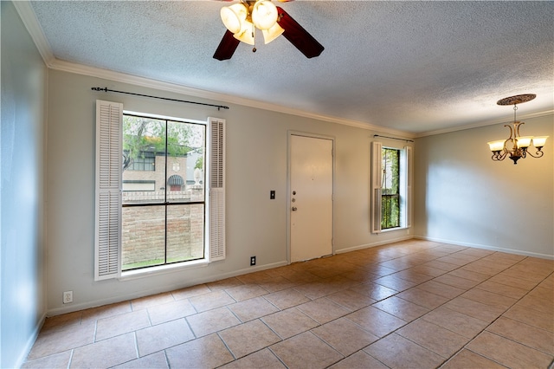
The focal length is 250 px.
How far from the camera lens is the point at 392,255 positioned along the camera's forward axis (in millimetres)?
4672

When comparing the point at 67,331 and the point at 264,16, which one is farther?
the point at 67,331

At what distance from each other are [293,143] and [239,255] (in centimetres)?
196

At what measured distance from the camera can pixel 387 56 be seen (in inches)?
94.4

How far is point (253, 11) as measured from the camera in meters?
1.41

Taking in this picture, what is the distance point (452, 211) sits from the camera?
5.44 m

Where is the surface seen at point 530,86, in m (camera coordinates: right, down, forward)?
(3.10, -1.20, 3.10)

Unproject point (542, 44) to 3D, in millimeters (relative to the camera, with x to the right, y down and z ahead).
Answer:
(2276, -1199, 2170)

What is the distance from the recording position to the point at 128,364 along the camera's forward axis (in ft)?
6.03

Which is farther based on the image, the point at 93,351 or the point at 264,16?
the point at 93,351

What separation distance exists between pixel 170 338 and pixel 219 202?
1.64 m

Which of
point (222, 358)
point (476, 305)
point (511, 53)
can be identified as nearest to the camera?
point (222, 358)

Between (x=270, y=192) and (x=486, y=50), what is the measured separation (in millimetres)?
2904

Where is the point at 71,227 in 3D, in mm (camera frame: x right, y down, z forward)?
(-2097, 437, 2580)

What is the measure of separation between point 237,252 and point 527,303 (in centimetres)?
343

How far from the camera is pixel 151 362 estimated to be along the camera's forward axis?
1.86 meters

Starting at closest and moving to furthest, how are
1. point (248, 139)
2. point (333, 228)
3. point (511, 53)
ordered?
point (511, 53) → point (248, 139) → point (333, 228)

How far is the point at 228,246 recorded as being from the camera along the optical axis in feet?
11.6

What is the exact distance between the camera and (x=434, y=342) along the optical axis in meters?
2.11

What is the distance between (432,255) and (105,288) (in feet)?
16.6

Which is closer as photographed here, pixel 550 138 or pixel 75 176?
pixel 75 176

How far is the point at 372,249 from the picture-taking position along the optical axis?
5105 mm

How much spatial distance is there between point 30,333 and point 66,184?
1.31 m
